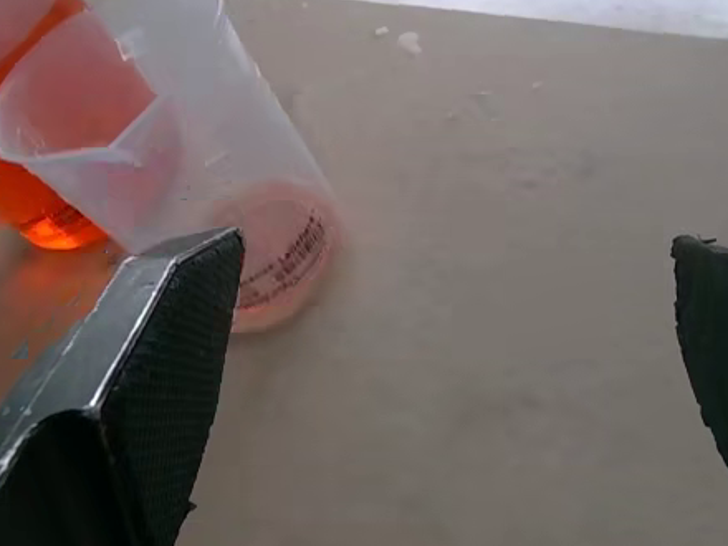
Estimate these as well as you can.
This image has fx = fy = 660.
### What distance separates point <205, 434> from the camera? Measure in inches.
3.4 in or so.

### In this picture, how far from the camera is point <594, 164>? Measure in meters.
The camera is 0.203 m from point <594, 164>.

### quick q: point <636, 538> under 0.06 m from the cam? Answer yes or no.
No.

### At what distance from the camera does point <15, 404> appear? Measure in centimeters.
It's 6.3 cm away.

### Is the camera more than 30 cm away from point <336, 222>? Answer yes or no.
No.

